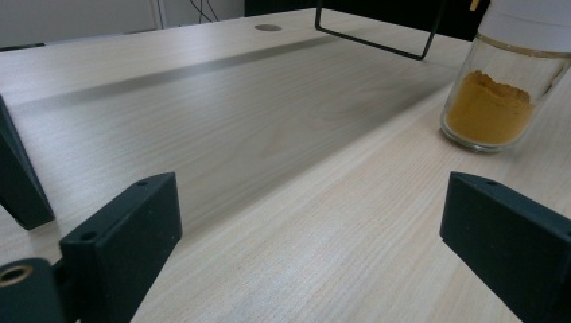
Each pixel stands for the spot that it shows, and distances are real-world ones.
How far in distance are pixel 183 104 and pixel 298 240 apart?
213 millimetres

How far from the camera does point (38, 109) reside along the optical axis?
0.292 meters

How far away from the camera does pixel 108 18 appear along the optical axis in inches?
61.16

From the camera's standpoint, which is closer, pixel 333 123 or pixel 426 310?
pixel 426 310

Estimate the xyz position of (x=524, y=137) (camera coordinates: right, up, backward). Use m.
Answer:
(0.256, 0.026, -0.311)

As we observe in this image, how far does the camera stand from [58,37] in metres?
1.450

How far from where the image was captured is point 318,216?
204 mm

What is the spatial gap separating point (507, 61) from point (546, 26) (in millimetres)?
30

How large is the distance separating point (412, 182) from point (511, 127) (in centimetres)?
10.5

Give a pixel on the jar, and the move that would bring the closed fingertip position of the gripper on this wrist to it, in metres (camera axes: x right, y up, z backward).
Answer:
(501, 86), offset (0.168, 0.069, -0.124)

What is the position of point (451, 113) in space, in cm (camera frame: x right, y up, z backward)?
(16.0, 4.6, -27.9)

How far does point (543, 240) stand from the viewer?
0.204 feet

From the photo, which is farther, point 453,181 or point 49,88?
point 49,88

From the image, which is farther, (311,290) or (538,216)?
(311,290)

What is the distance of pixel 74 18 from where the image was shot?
4.785ft

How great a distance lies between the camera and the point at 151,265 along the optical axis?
76 millimetres

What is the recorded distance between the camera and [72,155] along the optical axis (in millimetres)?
238

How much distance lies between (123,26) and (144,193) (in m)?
1.930
